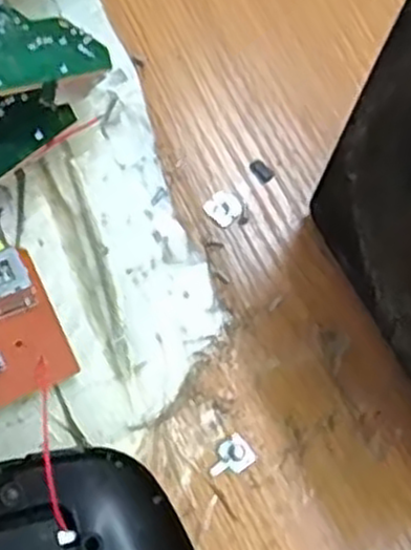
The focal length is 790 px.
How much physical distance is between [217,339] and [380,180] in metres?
0.071

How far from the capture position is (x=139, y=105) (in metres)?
0.286

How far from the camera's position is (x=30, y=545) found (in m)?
0.221

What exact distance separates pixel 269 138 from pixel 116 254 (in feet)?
0.238

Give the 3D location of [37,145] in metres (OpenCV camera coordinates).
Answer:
(-0.054, -0.042, 0.252)

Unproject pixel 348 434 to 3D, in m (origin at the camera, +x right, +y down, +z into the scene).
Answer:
(0.045, 0.050, 0.256)

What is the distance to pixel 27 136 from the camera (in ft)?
0.823

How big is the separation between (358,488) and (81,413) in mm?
89

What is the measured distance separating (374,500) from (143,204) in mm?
121

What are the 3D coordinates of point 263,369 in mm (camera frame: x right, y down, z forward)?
(19, 31, 259)

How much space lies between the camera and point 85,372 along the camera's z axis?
0.250m

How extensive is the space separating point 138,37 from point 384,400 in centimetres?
15.8

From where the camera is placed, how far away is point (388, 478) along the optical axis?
0.252m

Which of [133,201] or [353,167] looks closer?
[353,167]

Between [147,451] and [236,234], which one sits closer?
[147,451]

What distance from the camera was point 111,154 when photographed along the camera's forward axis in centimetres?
27.8

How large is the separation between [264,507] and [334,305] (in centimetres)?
7.0

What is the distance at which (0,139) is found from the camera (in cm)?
24.8

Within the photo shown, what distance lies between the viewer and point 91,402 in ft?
0.816

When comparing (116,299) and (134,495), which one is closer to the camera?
(134,495)

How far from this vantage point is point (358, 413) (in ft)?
0.848
